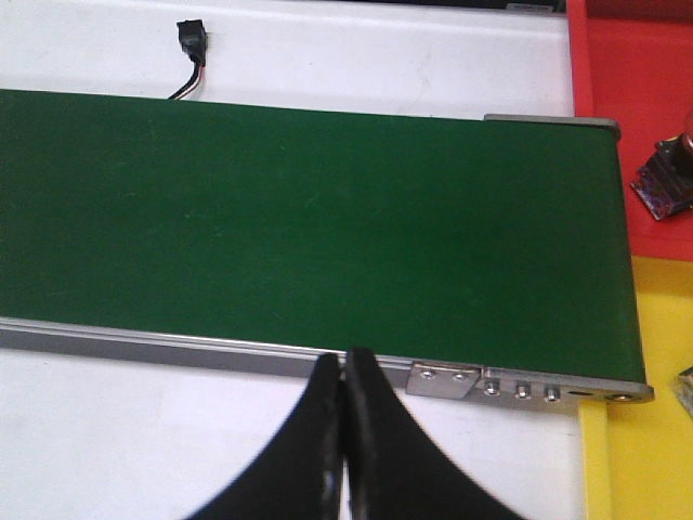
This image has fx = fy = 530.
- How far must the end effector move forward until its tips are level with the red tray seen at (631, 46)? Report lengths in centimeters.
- The red tray is 36.2 cm ahead.
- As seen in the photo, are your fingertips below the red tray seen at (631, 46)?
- Yes.
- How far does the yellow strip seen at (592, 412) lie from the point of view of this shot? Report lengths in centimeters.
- The depth is 28.5 cm.
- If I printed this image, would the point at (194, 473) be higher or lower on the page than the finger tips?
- In the image, the point at (194, 473) appears lower than the finger tips.
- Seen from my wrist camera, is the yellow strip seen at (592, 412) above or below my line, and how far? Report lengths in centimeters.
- Jog 11.1 cm down.
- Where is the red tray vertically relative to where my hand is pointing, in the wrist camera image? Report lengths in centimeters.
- You need 7.1 cm up.
